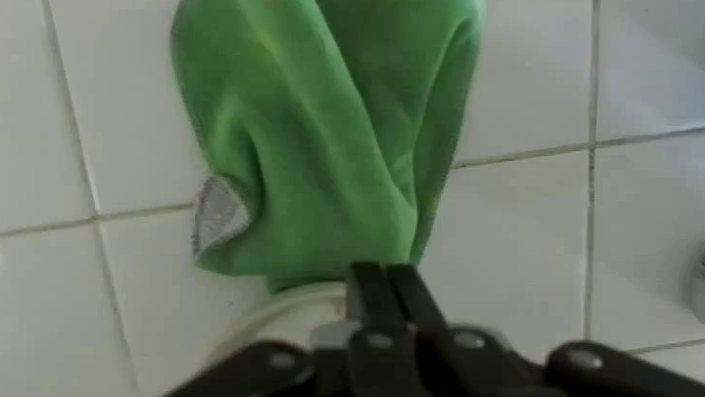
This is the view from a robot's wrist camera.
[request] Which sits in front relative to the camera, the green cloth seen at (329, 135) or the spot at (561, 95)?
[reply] That would be the green cloth seen at (329, 135).
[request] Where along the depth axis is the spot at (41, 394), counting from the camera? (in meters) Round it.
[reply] About 0.32 m.
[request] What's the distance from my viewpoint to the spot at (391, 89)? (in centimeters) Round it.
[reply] Its depth is about 29 cm.
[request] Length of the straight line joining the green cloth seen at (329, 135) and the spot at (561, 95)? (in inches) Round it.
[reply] I get 4 in.
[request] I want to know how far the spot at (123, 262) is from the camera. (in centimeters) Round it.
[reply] Looks like 31 cm.
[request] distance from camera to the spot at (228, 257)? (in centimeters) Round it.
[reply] Around 30 cm.
